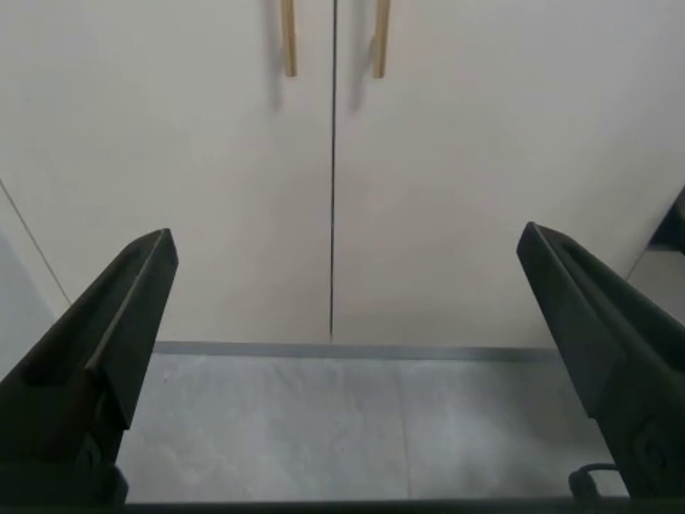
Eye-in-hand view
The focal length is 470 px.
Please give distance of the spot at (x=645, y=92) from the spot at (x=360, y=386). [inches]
22.3 inches

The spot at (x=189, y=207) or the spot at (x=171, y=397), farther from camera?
the spot at (x=171, y=397)

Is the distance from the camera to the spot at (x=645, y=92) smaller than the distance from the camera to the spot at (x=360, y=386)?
yep

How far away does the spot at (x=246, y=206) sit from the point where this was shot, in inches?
21.5 inches

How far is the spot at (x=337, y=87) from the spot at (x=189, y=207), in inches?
8.9 inches

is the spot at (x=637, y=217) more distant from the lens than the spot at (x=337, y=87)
yep

